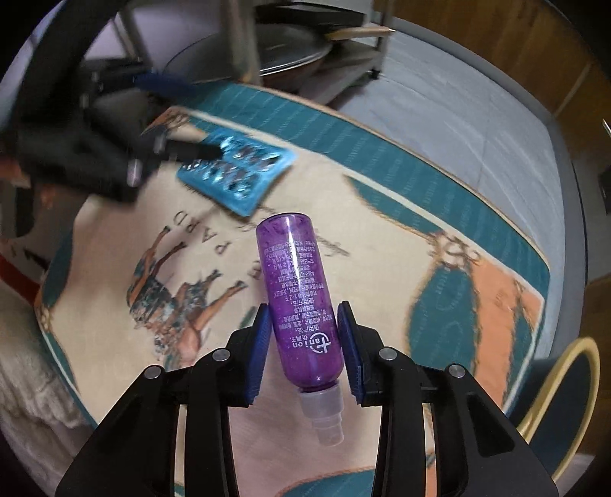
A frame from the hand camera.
Width of the purple bottle near (301,301) please.
A. 1.7 cm
B. 2.9 cm
C. 9.0 cm
D. 5.1 cm
-> B
Estimate the real-world distance between the purple bottle near (301,301) and the pack near (237,176).
A. 12.1 cm
B. 20.9 cm
-> A
For this photo, is the pack near (237,176) or the purple bottle near (301,301) closer to the camera?
A. the purple bottle
B. the pack
-> A
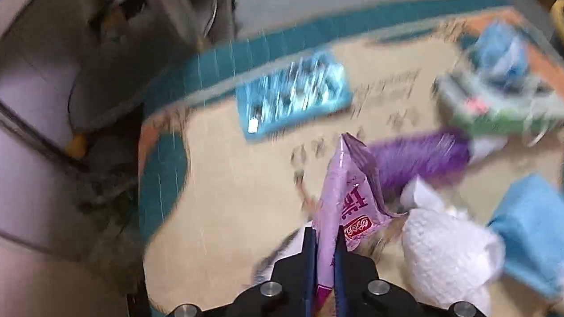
Estimate the real-world distance between the blue mask near (541,234) and the purple tube near (419,158).
A. 4.6 cm
B. 21.8 cm
C. 10.0 cm
D. 47.5 cm
-> C
For this photo, is the pink wrapper near (347,198) or the blister pack near (292,96) closer to the camera?
A. the pink wrapper
B. the blister pack
-> A
